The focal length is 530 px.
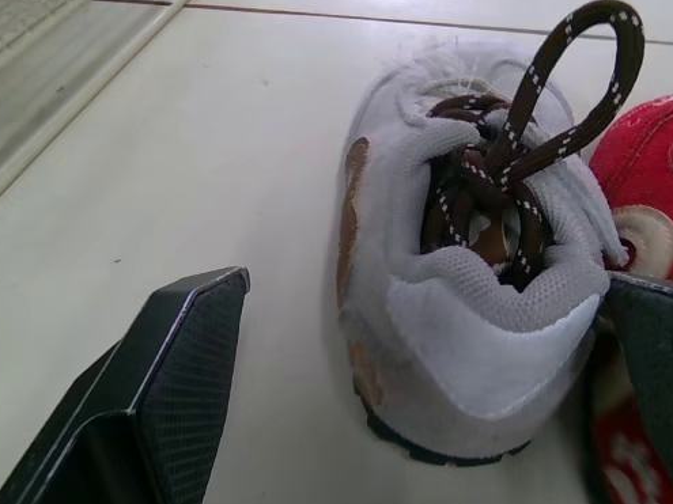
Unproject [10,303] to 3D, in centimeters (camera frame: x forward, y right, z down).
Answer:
(14.4, -8.5, 1.4)

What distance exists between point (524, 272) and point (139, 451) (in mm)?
65

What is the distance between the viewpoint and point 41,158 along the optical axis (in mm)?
184

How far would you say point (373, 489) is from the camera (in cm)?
10.3

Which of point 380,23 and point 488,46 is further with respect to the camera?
point 380,23

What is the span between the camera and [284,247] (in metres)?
0.149

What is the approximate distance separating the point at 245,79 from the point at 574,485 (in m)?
0.180

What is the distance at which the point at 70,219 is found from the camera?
0.165 meters

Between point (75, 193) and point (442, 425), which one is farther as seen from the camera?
point (75, 193)

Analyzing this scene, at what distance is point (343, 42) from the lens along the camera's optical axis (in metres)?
0.229

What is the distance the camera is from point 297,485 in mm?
103

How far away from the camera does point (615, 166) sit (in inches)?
5.03

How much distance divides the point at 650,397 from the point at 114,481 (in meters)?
0.076

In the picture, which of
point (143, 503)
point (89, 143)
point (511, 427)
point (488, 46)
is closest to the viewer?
point (143, 503)

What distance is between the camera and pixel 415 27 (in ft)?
0.785

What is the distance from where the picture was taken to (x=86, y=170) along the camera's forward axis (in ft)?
0.592

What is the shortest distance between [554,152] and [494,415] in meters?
0.047

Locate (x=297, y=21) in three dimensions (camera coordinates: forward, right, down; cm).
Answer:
(24.2, -1.7, -10.3)

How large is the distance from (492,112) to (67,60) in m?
0.183

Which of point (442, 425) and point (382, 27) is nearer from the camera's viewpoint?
point (442, 425)

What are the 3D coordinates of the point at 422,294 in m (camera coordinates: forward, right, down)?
(0.081, 0.013, 0.006)

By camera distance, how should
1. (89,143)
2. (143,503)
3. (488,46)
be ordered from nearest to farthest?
(143,503) → (488,46) → (89,143)
